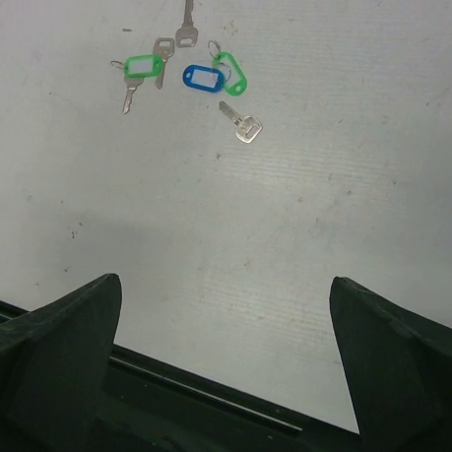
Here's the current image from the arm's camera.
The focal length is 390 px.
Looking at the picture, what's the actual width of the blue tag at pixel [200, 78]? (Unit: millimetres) I'd estimate 24 mm.
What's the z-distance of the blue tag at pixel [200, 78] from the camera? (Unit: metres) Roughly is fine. Close to 0.39 m.
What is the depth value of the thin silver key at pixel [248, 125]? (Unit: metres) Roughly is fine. Depth: 0.37 m.
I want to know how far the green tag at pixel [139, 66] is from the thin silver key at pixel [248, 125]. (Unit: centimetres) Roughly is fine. Close to 15 cm.
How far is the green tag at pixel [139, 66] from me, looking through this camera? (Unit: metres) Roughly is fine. About 0.42 m from the camera.
